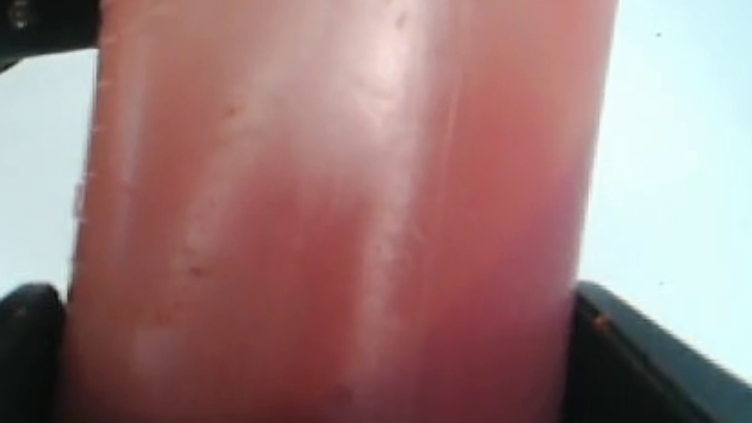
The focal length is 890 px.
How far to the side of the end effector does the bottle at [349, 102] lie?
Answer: Right by 4 millimeters.
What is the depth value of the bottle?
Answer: 91 millimeters.
